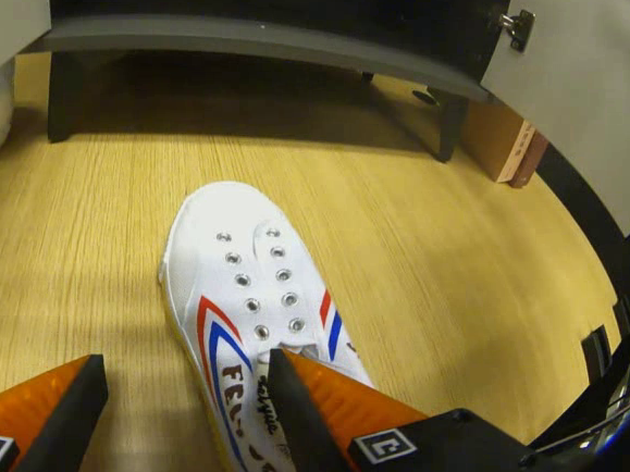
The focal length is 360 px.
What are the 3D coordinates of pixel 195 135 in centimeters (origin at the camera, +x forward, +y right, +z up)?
(29.9, -10.8, 10.8)

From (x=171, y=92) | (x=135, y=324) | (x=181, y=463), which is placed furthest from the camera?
(x=171, y=92)

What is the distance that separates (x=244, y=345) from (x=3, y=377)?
136 mm

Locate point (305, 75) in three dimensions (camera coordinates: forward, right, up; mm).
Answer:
(476, 2, 269)

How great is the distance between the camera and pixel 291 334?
171mm

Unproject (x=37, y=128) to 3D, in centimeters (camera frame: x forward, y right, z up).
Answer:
(23.5, -25.4, 11.6)

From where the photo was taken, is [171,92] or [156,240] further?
[171,92]

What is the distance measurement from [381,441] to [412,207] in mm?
285

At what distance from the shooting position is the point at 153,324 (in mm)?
180

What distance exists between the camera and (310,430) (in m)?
0.098

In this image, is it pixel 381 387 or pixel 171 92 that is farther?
pixel 171 92

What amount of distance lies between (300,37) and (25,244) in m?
0.288

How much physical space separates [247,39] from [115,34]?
0.099 m

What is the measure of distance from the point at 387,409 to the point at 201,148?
27.4 cm

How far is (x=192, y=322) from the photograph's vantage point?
0.523 feet

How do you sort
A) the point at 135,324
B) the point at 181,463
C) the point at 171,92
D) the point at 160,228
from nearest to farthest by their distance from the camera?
1. the point at 181,463
2. the point at 135,324
3. the point at 160,228
4. the point at 171,92

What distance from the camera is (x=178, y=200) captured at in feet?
0.805

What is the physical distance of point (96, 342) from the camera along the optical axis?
0.158 metres

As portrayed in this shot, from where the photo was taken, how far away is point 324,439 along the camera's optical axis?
0.091m

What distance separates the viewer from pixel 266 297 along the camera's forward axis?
0.178 metres

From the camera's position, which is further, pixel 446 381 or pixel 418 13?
pixel 418 13

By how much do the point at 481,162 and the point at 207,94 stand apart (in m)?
0.401

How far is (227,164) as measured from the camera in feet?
0.948
